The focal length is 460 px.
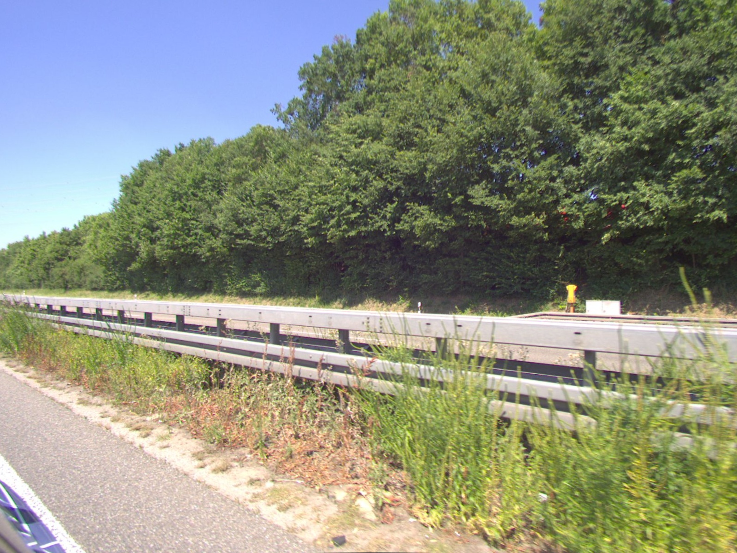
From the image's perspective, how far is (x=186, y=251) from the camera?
49.0 meters

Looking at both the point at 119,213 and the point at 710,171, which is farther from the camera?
the point at 119,213

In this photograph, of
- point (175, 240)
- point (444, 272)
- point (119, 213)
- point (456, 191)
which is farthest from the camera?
point (119, 213)

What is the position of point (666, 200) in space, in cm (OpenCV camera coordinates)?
(1303, -325, 1985)

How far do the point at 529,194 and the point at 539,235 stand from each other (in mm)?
2111

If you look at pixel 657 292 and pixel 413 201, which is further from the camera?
pixel 413 201

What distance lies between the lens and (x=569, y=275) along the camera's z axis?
2517 centimetres

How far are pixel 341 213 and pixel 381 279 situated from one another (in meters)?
5.70

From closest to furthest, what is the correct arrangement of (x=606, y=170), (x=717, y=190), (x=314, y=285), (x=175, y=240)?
(x=717, y=190)
(x=606, y=170)
(x=314, y=285)
(x=175, y=240)

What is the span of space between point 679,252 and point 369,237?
18.6 metres

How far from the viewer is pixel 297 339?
1385 centimetres

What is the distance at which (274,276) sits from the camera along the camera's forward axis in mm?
42492

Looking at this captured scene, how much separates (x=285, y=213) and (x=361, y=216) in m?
8.96

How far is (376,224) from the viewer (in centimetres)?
3077

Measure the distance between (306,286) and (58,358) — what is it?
3104 cm

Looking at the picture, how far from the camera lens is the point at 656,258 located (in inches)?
886

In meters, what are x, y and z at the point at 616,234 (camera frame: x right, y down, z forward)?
(12.01, -1.96, 22.05)

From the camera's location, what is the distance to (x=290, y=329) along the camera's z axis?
20.9 ft

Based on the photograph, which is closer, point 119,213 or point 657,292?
point 657,292

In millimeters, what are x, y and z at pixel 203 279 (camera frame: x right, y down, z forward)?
(-18404, 288, 51712)

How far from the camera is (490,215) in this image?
26.7m

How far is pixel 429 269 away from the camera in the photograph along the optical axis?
103 feet

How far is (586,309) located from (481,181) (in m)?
8.88
